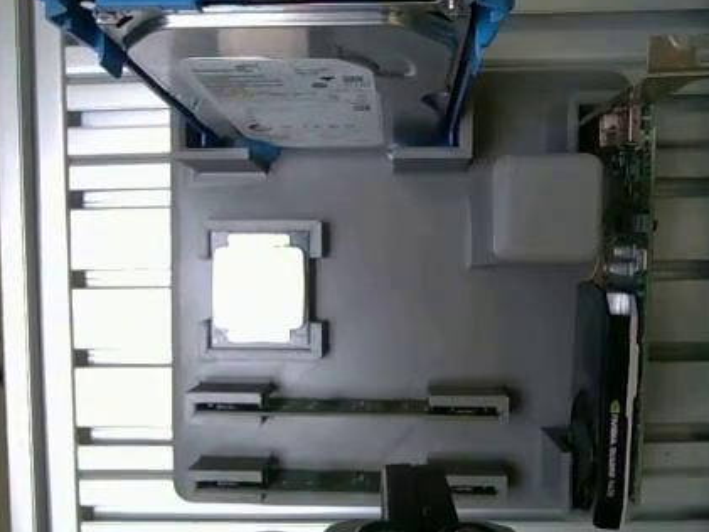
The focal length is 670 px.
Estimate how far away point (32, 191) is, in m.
0.334
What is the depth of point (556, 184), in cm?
17.1
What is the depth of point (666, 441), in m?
0.322
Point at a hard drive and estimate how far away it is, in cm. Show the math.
Position in the image: (280, 46)
Endpoints: (88, 44), (485, 44)
Apparent size = 485 − 88 = 397 px
Physical size ≈ 11.1 cm
Depth = focal length × physical size ÷ apparent size = 670 × 11.1 ÷ 397 = 18.7 cm
